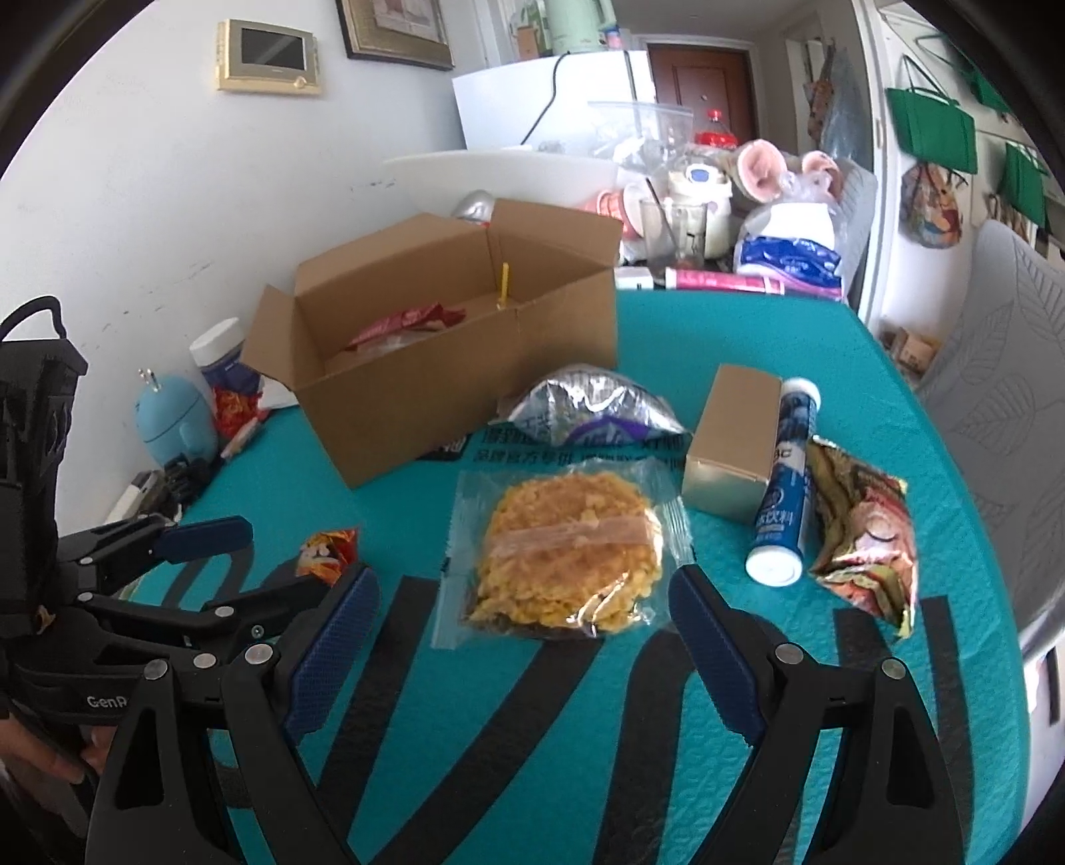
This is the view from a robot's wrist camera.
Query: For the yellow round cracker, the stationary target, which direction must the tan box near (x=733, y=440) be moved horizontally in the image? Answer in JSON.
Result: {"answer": "left"}
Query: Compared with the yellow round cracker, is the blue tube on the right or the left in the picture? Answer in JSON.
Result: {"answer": "right"}
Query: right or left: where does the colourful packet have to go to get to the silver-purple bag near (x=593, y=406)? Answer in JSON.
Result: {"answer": "left"}
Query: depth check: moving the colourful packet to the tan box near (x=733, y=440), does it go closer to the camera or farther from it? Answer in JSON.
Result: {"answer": "farther"}
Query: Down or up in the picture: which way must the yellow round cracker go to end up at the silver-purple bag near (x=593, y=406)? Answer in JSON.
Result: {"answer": "up"}
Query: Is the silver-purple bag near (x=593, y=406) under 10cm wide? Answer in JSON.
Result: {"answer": true}
